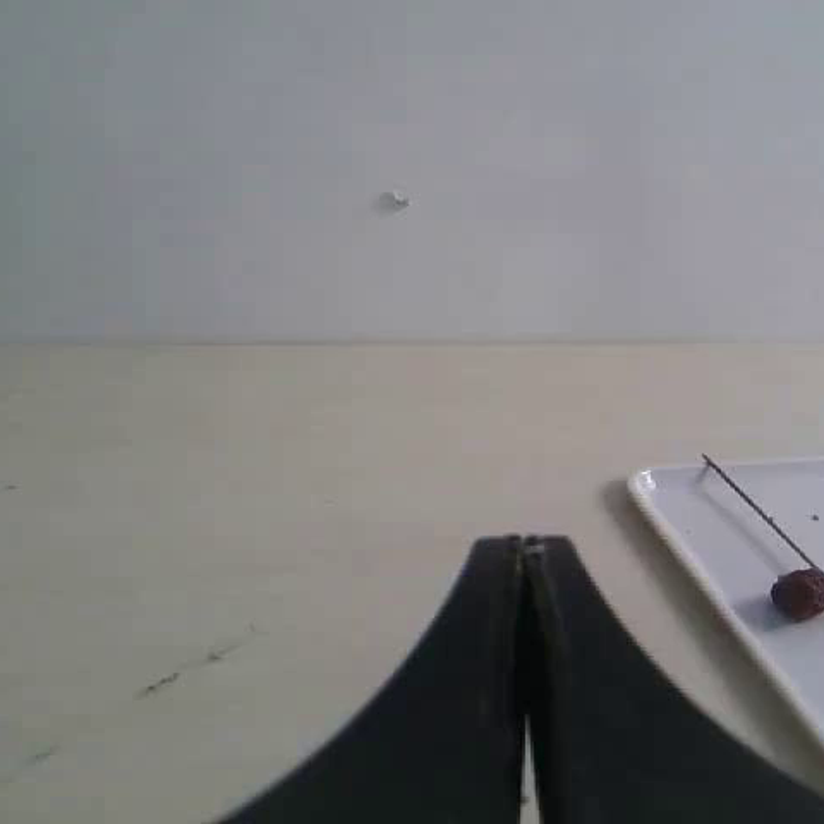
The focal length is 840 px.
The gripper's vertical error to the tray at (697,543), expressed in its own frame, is 0.201 m down.
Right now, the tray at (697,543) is 0.409 m from the gripper tips.
